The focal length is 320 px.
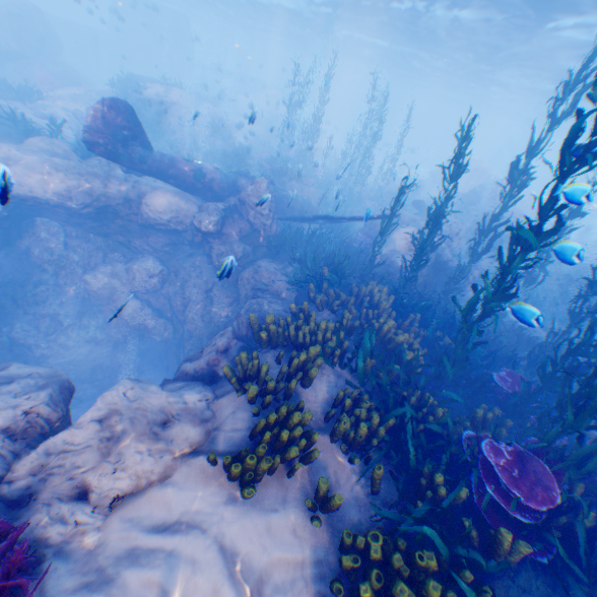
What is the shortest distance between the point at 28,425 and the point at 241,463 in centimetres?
325

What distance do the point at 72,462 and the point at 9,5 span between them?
4347cm

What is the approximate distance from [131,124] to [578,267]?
22.1 m

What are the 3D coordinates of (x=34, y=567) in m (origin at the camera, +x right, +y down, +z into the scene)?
(-2.79, 2.83, 3.55)

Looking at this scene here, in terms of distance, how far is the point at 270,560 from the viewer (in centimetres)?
407

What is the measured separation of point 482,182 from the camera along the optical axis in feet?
98.6

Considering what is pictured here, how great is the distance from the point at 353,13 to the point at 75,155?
25.7 metres

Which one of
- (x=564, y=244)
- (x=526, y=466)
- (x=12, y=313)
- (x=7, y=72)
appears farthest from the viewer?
(x=7, y=72)

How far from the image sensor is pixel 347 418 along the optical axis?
17.8 feet

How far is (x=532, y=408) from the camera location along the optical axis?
21.9 ft

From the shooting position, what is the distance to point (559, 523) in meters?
4.46

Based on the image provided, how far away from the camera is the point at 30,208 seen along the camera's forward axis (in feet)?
38.6

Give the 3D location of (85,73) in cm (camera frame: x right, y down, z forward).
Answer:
(-2647, -2807, 4058)

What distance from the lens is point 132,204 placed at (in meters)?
12.4

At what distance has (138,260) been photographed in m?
12.7

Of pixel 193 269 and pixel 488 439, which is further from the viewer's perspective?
pixel 193 269

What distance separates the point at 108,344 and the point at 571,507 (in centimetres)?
1489

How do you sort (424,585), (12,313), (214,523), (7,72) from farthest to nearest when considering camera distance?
(7,72), (12,313), (214,523), (424,585)

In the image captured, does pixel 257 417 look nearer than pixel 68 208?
Yes

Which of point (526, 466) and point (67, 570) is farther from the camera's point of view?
point (526, 466)

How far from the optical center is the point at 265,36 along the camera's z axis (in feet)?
163

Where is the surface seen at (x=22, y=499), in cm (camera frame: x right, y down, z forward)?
(-342, 249, 417)

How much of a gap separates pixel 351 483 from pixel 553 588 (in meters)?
2.72
